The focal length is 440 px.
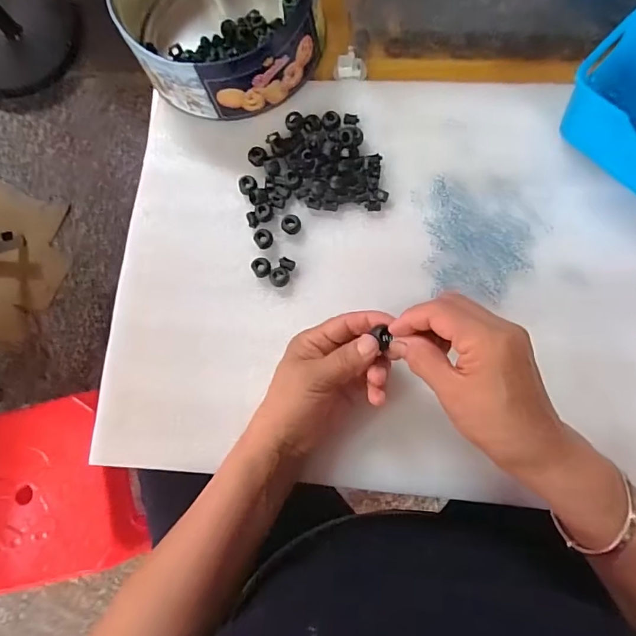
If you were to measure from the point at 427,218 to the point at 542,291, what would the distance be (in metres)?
0.114

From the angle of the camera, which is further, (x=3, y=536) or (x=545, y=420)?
(x=3, y=536)

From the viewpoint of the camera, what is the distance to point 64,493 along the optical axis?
638 millimetres

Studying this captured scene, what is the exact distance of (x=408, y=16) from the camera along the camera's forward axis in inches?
16.41

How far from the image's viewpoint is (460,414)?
0.888 ft

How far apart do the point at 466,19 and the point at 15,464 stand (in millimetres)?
801

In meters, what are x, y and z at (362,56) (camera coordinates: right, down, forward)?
(0.043, -0.253, 0.429)

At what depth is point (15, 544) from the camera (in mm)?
620

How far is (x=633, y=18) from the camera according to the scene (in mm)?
346

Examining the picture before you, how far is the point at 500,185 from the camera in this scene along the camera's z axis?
394 millimetres

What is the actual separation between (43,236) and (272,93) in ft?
2.812

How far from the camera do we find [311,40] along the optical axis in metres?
0.415

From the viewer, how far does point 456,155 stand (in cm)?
40.7

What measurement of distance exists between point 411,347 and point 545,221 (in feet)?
0.614

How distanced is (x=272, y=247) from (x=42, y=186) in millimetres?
943

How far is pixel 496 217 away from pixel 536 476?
0.733 ft

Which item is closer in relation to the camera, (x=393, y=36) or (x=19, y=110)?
(x=393, y=36)

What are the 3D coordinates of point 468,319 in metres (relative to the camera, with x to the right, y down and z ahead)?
(0.090, 0.001, 0.265)

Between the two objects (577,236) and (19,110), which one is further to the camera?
(19,110)

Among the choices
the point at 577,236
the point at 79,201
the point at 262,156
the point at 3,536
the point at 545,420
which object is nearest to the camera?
the point at 545,420

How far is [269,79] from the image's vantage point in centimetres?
41.9

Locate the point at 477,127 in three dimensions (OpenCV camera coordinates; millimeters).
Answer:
(148, -177, 410)

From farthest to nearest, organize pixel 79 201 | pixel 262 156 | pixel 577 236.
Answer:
pixel 79 201, pixel 262 156, pixel 577 236
